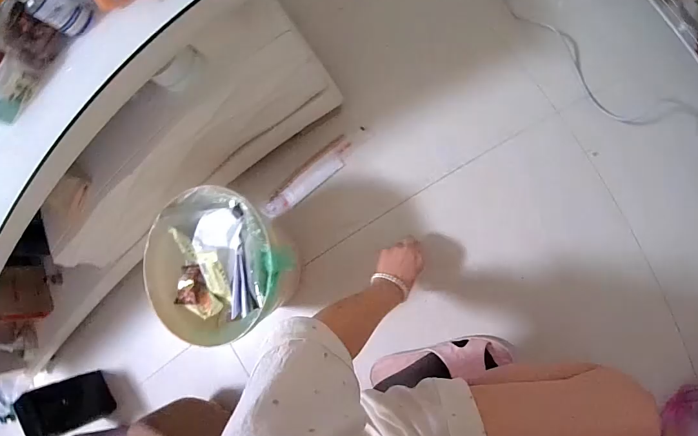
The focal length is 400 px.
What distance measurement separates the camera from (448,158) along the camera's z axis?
2.301ft

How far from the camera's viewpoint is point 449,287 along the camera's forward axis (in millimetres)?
678

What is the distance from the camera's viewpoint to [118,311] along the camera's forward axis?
2.891 feet

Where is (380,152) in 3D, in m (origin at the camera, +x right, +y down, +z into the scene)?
(0.056, -0.122, 0.736)

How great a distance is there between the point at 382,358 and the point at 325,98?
481 millimetres

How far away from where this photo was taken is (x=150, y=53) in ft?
1.23

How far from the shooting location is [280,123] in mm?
688

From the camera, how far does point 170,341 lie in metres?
0.84

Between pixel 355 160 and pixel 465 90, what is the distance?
0.823ft

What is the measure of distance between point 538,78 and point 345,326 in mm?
593

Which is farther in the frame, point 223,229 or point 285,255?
point 285,255

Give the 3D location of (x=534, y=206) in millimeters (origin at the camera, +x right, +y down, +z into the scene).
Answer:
(330, -28, 665)

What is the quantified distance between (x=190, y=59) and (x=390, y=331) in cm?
55.0

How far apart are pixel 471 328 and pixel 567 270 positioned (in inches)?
8.25

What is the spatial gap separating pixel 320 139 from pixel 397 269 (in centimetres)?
32.1

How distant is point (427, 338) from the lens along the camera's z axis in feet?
2.20

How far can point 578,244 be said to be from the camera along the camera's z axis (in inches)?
25.28

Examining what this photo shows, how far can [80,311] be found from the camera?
0.78 meters

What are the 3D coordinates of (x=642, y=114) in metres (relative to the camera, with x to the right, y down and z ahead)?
(0.577, -0.239, 0.632)
